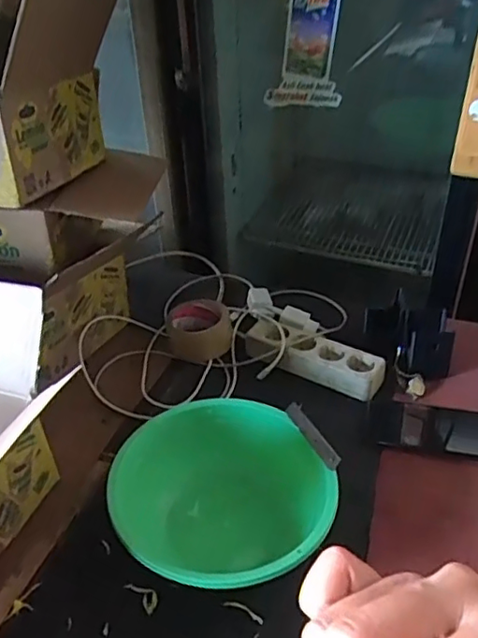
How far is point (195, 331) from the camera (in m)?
0.881
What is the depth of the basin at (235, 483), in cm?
63.2
